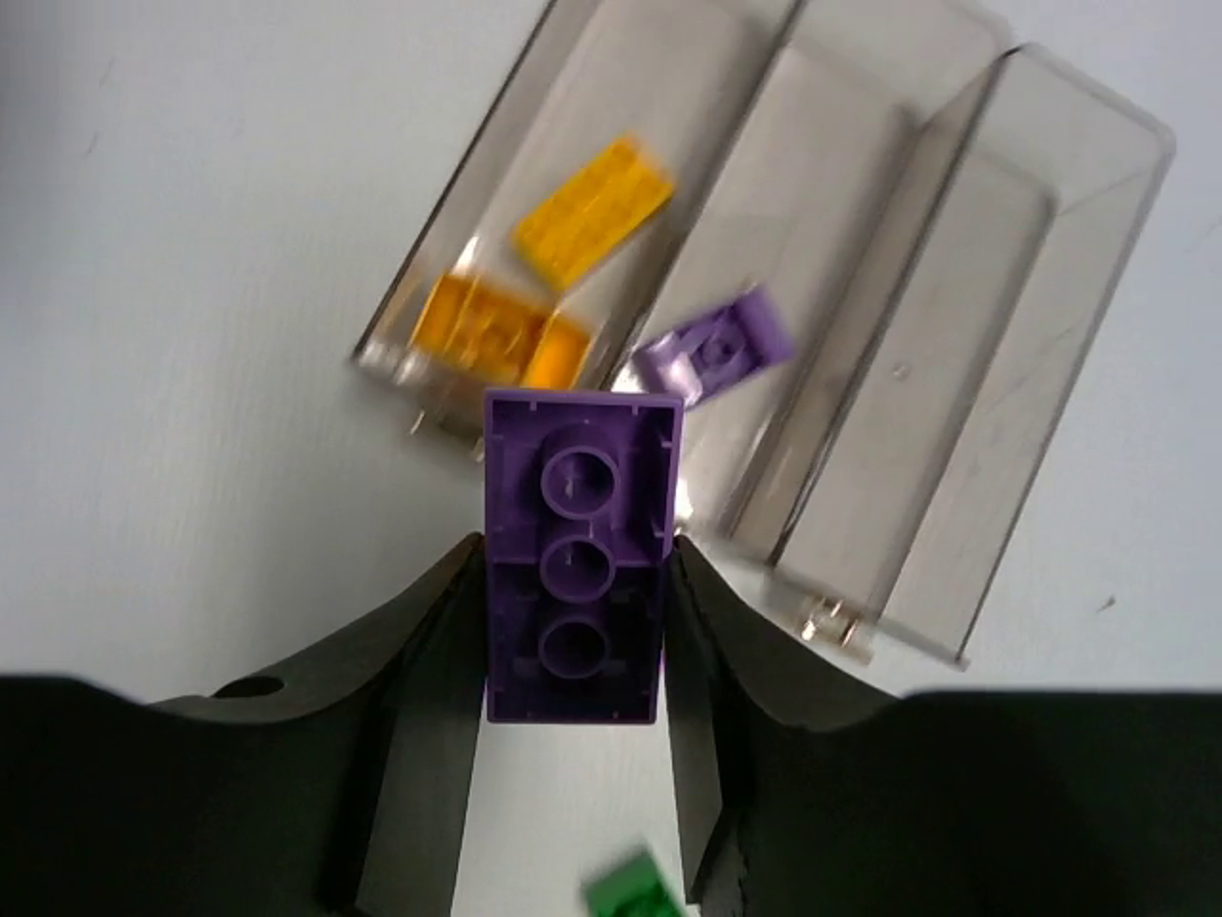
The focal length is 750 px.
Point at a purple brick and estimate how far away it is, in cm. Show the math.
Pixel: (579, 463)
Edge pixels: (485, 555), (667, 555)
Size in pixels = 667 - 485 = 182 px
Physical size ≈ 3.1 cm
Depth = focal length · physical size / size in pixels = 750 · 3.1 / 182 = 12.8 cm
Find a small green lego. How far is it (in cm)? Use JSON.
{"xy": [634, 889], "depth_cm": 29.0}
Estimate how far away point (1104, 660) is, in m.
0.339
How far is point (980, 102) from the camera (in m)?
0.286
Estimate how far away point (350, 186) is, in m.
0.306
